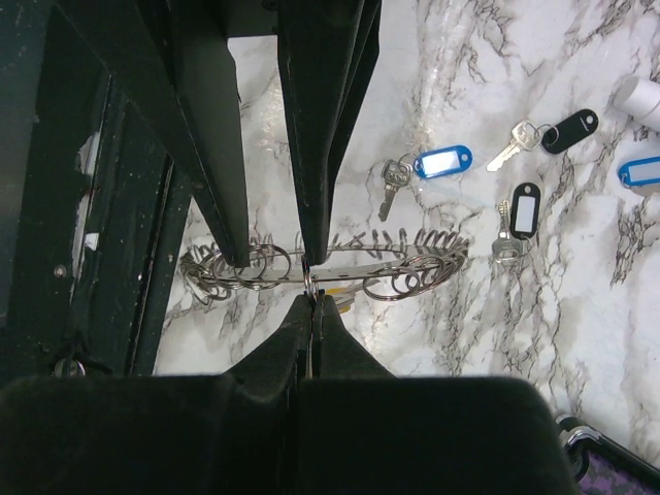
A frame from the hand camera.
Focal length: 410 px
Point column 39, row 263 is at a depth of 0.375 metres.
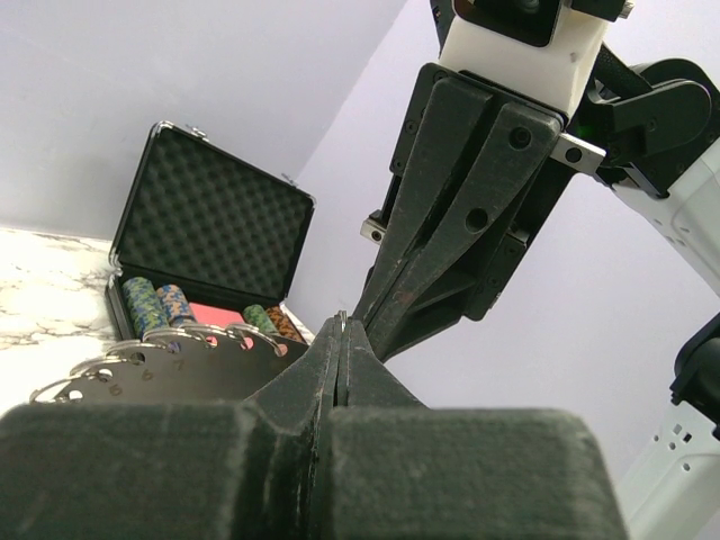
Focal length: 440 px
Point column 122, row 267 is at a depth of 0.581 metres.
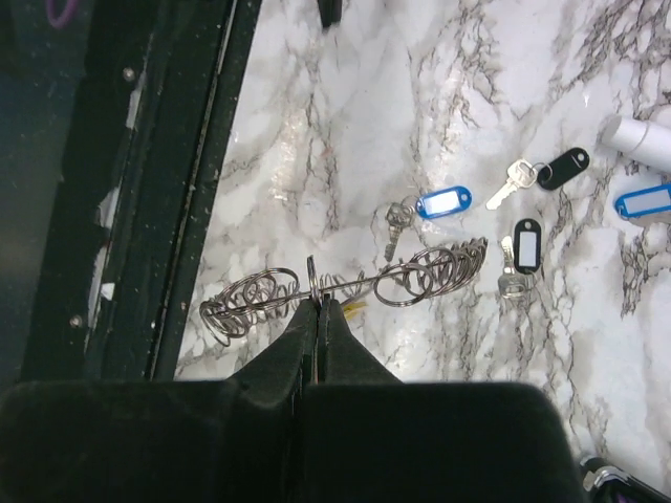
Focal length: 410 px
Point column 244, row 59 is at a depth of 0.379 metres.
